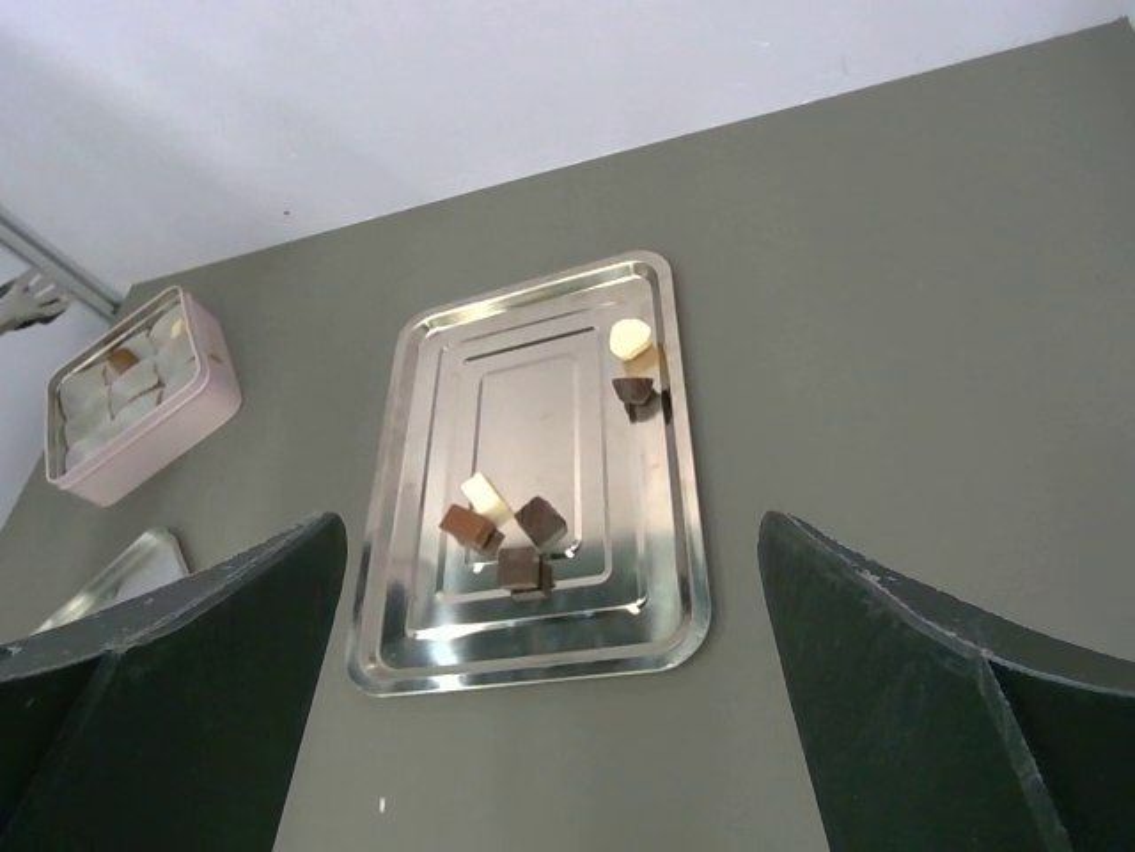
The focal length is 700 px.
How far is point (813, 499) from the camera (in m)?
0.435
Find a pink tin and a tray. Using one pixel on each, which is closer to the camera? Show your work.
Pink tin: pixel (195, 403), depth: about 66.1 cm
Tray: pixel (502, 391), depth: about 57.9 cm
Depths: 57.9 < 66.1
Closer to the camera: tray
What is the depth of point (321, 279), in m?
0.759
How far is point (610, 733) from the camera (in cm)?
40.7
